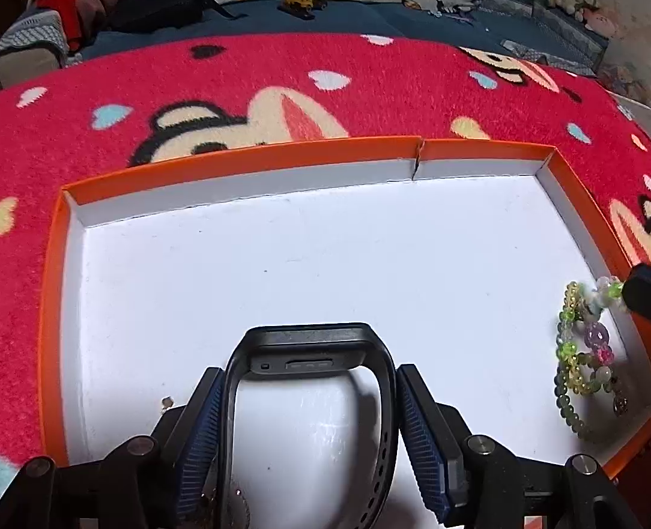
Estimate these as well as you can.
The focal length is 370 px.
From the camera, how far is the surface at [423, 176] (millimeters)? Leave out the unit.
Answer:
208
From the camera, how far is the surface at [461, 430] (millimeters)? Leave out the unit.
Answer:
84
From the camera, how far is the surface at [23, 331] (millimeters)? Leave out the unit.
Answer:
132
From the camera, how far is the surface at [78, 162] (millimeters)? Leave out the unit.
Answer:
189
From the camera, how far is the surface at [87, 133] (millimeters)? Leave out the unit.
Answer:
204
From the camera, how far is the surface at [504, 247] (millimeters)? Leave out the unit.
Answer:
196
